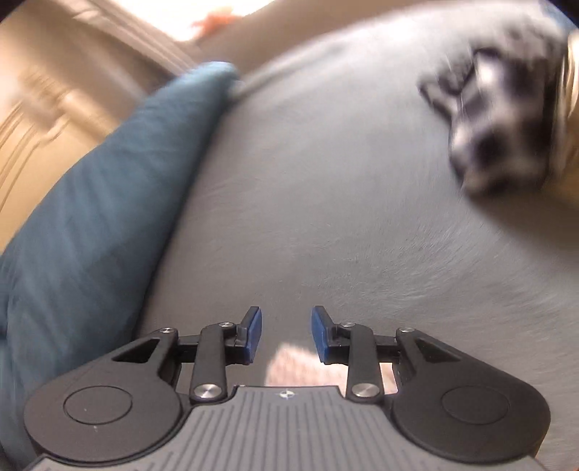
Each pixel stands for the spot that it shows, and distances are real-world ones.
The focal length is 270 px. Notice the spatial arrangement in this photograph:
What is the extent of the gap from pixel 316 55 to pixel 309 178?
357 millimetres

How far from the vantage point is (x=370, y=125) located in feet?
0.985

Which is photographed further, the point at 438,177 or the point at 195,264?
the point at 195,264

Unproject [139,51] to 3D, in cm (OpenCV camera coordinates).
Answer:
(-65.9, -88.3, 83.5)

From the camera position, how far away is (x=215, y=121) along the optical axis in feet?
1.816

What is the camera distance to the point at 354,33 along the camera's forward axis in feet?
1.430

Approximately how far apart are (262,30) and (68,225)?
1.177m

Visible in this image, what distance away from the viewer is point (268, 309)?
27.5cm

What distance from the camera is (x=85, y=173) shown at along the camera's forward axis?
0.427m

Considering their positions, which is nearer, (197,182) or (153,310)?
(153,310)

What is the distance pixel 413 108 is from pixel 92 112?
1243 millimetres

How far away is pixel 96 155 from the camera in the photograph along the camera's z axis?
446 mm

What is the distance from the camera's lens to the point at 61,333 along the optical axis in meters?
0.315

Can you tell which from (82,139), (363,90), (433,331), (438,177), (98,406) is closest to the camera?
(98,406)

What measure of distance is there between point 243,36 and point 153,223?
44.00 inches

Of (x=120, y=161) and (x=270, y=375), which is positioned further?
(x=120, y=161)

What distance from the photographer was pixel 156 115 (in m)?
0.472

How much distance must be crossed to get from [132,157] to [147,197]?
0.094 metres

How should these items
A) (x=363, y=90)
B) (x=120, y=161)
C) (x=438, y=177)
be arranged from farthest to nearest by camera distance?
(x=120, y=161) → (x=363, y=90) → (x=438, y=177)

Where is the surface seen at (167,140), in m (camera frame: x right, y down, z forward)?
(-0.237, -0.216, 0.472)

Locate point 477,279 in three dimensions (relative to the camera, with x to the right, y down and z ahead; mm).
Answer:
(147, 23, 173)

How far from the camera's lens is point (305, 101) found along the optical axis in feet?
1.317

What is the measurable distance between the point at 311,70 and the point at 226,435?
1.822 feet
